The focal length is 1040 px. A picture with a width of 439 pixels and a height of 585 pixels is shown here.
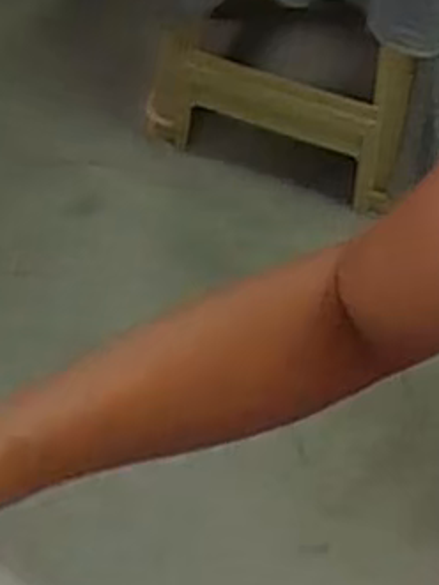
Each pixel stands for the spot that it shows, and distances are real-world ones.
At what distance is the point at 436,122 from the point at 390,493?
0.539m

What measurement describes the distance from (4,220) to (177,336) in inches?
47.00

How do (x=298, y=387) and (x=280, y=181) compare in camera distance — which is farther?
(x=280, y=181)

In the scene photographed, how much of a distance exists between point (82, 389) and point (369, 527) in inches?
39.17

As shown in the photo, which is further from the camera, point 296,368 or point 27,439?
point 296,368

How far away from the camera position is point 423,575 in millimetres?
1342

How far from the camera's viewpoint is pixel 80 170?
167.0 centimetres

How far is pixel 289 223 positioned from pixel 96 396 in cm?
135.1

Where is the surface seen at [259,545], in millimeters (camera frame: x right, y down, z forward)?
(49, 312, 1298)

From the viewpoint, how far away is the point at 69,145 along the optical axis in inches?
66.69

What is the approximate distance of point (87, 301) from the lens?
63.40 inches

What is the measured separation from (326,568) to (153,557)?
22.1 centimetres

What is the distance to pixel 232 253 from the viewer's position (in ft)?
5.538

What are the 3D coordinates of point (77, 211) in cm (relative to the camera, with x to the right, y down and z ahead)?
(-22.2, -12.7, 161.2)

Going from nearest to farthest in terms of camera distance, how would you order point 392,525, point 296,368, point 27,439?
point 27,439
point 296,368
point 392,525

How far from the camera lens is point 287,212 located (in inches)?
68.13

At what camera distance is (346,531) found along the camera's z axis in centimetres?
132.9

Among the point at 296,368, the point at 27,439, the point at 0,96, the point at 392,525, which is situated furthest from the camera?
the point at 0,96

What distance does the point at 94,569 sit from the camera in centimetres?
122.9

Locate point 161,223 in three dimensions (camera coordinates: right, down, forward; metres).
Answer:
(-0.092, -0.110, 1.651)

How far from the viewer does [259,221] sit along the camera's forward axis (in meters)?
1.721

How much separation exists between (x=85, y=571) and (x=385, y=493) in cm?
39.3
